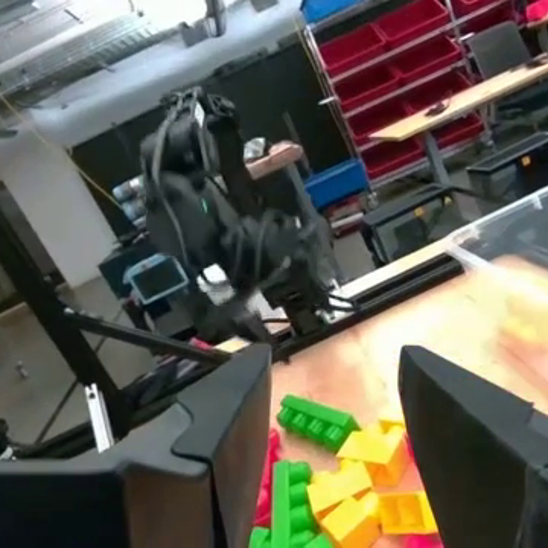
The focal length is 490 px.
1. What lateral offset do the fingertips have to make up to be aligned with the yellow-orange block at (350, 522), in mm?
Right: 40 mm.
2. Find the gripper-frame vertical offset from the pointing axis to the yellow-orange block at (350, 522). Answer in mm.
Down: 306 mm.
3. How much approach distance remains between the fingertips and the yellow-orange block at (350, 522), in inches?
Approximately 9.4 in.
